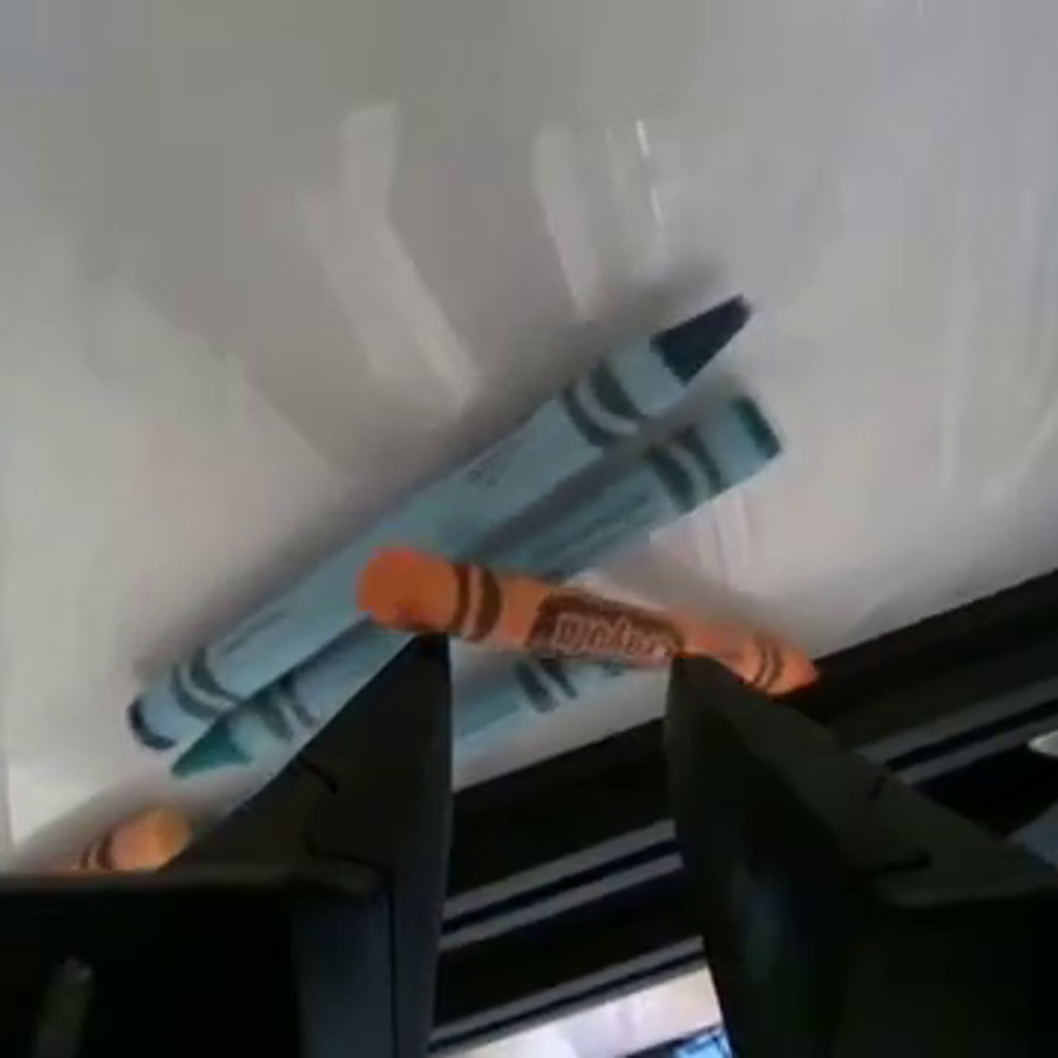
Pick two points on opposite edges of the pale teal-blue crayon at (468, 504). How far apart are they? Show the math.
Actual size ≈ 9.4 cm
Endpoints: (140, 736), (745, 309)
Size in the image = √((745 - 140)² + (736 - 309)²) = 741 px
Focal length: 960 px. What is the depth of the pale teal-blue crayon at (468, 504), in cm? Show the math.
Depth = focal length · actual size / size in the image = 960 · 9.4 / 741 = 12.2 cm
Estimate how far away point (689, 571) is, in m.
0.142
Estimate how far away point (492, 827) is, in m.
0.156
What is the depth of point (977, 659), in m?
0.159
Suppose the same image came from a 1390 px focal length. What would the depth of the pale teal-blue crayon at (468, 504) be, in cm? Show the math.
Depth = focal length · actual size / size in the image = 1390 · 9.4 / 741 = 17.6 cm
